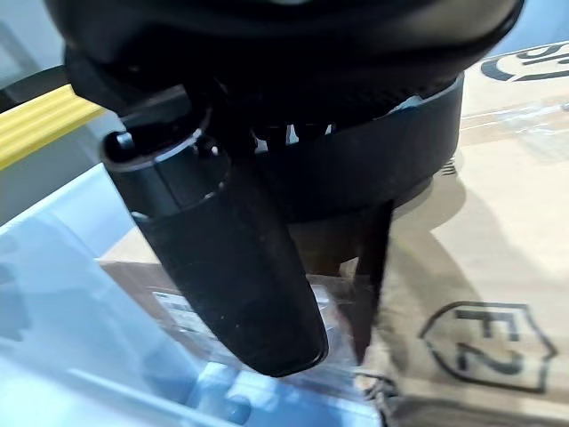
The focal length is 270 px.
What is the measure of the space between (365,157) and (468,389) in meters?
0.069

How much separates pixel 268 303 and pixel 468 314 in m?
0.058

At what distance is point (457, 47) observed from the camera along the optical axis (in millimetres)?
52

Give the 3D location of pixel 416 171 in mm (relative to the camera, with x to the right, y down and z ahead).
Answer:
(45, -17, 91)

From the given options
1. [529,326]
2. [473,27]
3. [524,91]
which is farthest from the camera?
[524,91]

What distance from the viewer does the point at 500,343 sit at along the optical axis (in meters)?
0.071

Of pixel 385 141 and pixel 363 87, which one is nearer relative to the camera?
pixel 363 87

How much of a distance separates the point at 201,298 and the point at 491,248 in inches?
3.72

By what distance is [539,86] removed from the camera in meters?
0.166

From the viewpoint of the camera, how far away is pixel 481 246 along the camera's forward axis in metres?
0.093

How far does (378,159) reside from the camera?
0.086 metres

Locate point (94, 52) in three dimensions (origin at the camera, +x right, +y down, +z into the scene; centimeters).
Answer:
(-3.5, -3.1, 5.0)

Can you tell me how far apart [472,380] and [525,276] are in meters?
0.036

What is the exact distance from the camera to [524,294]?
0.250 feet

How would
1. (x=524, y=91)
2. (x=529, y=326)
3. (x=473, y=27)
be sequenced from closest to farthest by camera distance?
(x=473, y=27) → (x=529, y=326) → (x=524, y=91)

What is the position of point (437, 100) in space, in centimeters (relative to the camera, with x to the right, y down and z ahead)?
(4.6, -3.6, 8.1)

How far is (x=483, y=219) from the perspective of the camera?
10.3 centimetres

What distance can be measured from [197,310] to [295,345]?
29 mm

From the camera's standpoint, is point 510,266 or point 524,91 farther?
point 524,91

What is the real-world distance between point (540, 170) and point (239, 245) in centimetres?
13.1

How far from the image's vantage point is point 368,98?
0.061 meters

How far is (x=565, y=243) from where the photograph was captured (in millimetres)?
83
